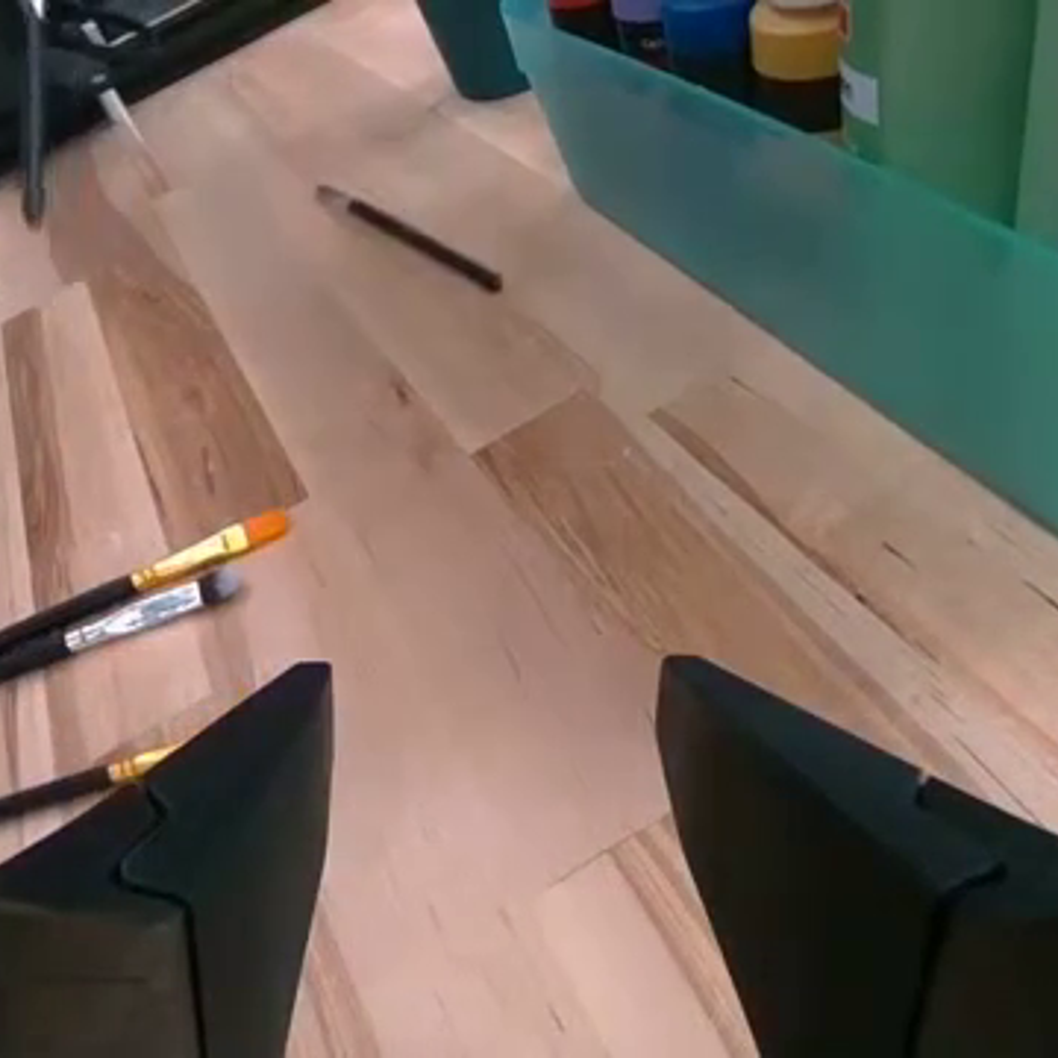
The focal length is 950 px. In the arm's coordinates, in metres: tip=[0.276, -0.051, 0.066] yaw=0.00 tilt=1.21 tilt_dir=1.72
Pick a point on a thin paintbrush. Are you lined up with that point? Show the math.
Thin paintbrush: pixel (242, 539)
Going straight down, the gripper lands at: (654, 962)
Error right in the picture ≈ -0.092 m
Error up in the picture ≈ 0.129 m
Picture right, in the arm's axes = (cos(yaw), sin(yaw)) = (cos(0.00), sin(0.00)) = (1.000, 0.000)
Picture up, in the arm's axes = (-sin(yaw), cos(yaw)) = (0.000, 1.000)
Move = error right × picture right + error up × picture up = -0.092 × (1.000, 0.000) + 0.129 × (0.000, 1.000) = (-0.092, 0.129) m
Goal = tip + move = (0.276, -0.051) + (-0.092, 0.129) = (0.184, 0.078) m
Length of the move = √((-0.092)² + 0.129²) = 0.158 m
Lined up (within 0.02 m)? 0.158 ≥ 0.02, so no
